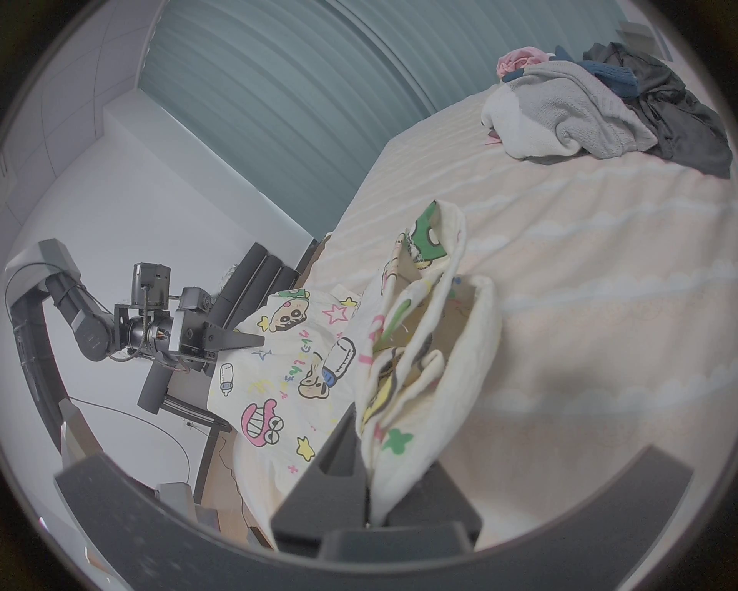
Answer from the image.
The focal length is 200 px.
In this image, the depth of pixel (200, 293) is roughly 21 cm.
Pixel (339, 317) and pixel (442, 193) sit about 26 cm from each other.
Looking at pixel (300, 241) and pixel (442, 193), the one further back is pixel (300, 241).
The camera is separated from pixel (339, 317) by 21 cm.
